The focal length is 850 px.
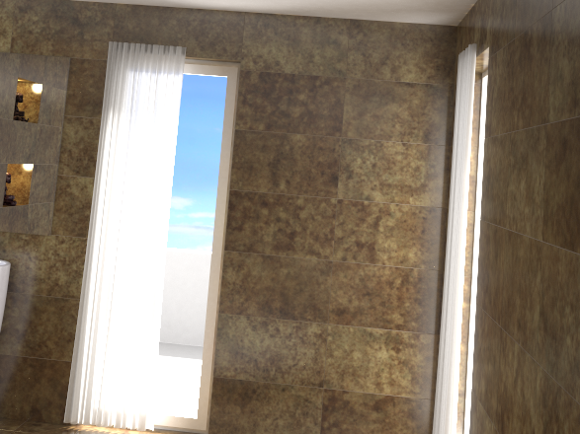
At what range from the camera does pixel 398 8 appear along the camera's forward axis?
4.57m

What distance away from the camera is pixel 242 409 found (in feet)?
16.9

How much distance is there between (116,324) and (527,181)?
2965mm

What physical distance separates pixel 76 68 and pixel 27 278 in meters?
1.28

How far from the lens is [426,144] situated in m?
5.01

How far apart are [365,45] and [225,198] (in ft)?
4.08

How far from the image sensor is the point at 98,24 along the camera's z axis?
200 inches

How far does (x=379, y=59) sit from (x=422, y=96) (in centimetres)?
33

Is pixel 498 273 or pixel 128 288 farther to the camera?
pixel 128 288

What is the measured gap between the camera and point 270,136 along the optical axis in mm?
5066

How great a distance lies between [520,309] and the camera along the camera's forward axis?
2.94 m

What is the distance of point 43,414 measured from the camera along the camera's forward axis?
17.2ft

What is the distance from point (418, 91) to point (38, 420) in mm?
2936

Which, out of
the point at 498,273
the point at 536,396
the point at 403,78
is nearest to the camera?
the point at 536,396

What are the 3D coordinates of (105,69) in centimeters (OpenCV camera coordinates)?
(-112, -89, 510)

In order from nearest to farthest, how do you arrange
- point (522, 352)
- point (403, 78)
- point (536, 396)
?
point (536, 396) → point (522, 352) → point (403, 78)

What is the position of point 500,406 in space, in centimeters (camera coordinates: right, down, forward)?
(74, 66, 322)

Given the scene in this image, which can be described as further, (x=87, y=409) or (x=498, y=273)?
(x=87, y=409)

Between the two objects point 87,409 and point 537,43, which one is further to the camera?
point 87,409

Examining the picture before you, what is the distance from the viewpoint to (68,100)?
513 centimetres

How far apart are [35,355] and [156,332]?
0.73 m

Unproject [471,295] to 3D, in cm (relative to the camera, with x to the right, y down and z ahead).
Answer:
(99, 41, 481)

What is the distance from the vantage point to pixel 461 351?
4.86 m
